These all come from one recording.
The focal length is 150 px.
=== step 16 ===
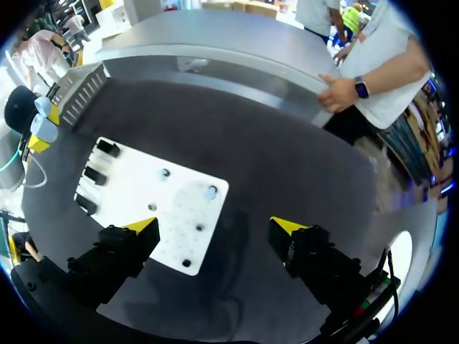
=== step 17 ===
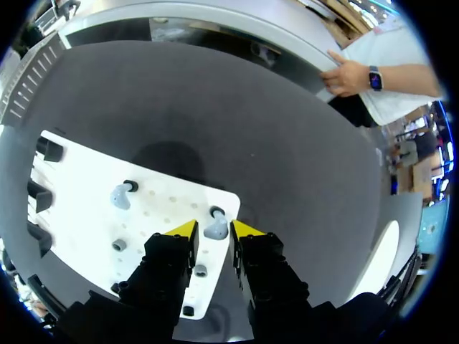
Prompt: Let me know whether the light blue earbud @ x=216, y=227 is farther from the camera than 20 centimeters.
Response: nope

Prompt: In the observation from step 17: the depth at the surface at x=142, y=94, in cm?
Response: 14.0

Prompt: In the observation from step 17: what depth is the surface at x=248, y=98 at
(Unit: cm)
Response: 16.1

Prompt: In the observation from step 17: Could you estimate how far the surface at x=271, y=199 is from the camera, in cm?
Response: 14.7

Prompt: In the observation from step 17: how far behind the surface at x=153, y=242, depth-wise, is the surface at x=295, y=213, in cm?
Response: 7.5

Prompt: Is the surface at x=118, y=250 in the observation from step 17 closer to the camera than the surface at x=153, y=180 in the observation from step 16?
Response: yep

